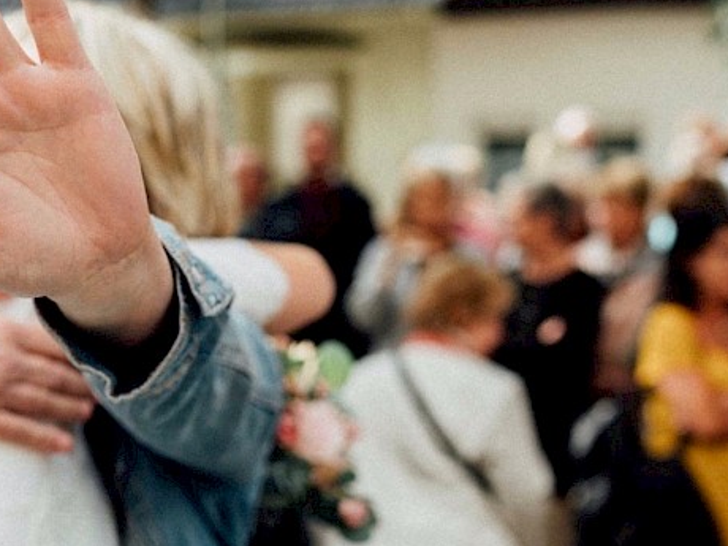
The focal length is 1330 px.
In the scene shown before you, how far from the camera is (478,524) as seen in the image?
142 inches

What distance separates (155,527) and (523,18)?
16626 millimetres

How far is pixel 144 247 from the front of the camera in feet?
3.23

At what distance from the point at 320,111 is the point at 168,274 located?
5.94m

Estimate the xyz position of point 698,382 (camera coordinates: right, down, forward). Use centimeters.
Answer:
(99, 33, 408)

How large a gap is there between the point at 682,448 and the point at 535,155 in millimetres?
3192

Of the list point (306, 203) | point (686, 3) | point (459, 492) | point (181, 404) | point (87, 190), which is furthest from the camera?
point (686, 3)

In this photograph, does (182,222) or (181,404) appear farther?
(182,222)

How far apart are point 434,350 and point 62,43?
2835 millimetres

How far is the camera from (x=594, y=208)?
6.27 meters

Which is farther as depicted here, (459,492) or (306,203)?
(306,203)

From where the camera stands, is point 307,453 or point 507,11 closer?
point 307,453

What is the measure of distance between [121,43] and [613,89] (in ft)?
53.7

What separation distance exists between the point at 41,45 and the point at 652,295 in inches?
160

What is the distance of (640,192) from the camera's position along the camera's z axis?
5555mm

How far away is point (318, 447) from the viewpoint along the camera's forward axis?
1688mm

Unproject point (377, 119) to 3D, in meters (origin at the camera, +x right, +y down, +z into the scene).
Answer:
(0.16, -2.06, 18.19)

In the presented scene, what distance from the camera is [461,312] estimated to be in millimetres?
3717

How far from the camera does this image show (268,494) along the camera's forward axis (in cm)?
172

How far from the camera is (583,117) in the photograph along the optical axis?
723cm

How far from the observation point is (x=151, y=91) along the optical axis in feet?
4.96

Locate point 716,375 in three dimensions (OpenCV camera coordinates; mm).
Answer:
(1059, 315, 4136)

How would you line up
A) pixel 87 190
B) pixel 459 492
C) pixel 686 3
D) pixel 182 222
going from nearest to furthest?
pixel 87 190 → pixel 182 222 → pixel 459 492 → pixel 686 3
